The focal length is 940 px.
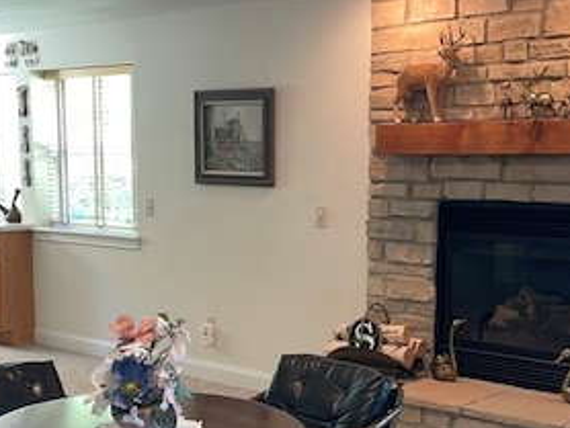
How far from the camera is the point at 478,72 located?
492 cm

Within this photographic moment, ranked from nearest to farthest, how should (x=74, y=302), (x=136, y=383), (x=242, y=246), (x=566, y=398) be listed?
1. (x=136, y=383)
2. (x=566, y=398)
3. (x=242, y=246)
4. (x=74, y=302)

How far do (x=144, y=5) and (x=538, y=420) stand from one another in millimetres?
3470

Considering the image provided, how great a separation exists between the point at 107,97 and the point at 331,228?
2331mm

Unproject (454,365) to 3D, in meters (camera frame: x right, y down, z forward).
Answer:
(0.89, 0.81, 4.95)

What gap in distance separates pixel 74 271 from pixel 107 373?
4.51 meters

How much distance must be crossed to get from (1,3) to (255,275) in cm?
229

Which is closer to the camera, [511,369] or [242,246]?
[511,369]

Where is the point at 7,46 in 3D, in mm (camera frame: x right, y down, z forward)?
(-2183, -1310, 7422)

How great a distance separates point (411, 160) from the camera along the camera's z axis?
517 cm

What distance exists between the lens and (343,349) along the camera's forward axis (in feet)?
16.5

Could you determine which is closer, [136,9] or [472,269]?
[472,269]

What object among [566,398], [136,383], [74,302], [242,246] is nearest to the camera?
[136,383]

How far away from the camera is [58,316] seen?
7230mm

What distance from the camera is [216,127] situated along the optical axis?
20.0ft

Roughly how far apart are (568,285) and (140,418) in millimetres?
2740

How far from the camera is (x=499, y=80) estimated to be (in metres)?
4.84

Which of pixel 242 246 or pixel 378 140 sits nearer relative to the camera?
pixel 378 140

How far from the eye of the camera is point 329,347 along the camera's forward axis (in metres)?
5.12

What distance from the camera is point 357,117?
5.40 metres

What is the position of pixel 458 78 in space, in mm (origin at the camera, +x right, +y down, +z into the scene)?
(889, -688, 4980)

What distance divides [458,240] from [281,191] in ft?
3.93

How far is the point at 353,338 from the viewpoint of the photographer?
505cm
